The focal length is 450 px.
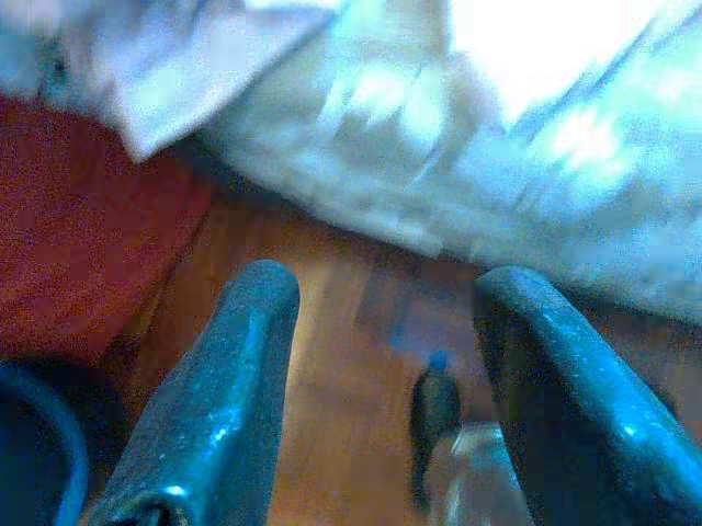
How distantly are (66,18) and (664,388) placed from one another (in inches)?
31.12

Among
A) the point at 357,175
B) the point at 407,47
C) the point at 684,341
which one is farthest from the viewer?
the point at 684,341

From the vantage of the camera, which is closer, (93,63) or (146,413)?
(146,413)

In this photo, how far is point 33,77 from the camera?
302 mm

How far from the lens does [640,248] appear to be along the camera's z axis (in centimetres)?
32.5

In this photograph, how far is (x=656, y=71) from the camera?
0.832 ft

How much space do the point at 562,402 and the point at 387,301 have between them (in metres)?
0.612

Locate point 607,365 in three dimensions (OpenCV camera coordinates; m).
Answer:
(0.036, 0.015, 0.062)

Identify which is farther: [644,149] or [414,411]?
[414,411]

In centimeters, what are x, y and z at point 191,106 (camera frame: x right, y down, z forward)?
(-10.7, -10.4, 29.4)

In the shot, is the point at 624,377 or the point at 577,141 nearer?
the point at 624,377

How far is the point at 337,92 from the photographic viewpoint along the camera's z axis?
28.8cm

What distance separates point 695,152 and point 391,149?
185 millimetres

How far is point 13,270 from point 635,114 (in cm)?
57.1

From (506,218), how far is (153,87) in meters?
0.275

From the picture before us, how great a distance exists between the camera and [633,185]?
27.9 centimetres

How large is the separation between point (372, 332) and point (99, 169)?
416 millimetres

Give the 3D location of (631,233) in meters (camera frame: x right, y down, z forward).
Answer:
(0.202, -0.020, 0.315)

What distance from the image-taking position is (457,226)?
406 mm

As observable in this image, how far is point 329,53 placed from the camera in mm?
276

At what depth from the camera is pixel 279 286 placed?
0.090 metres

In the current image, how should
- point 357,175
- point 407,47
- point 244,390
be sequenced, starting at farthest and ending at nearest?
point 357,175 → point 407,47 → point 244,390

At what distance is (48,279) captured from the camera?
506mm
